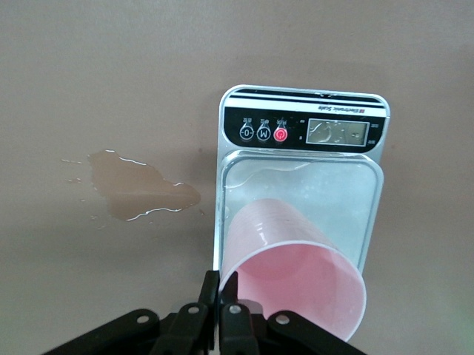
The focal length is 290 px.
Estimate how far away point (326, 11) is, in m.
0.233
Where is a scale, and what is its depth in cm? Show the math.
Position in the image: (301, 147)
Endpoints: (217, 176), (381, 185)
Size in the image = sqrt((381 - 217)**2 + (185 - 176)**2) = 164 px
True size ~ 14.3 cm
Distance = focal length * true size / size in the image = 290 * 14.3 / 164 = 25.3 cm
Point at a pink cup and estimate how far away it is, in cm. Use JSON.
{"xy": [290, 269], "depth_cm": 20.6}
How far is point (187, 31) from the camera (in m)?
0.230
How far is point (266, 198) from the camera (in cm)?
24.6
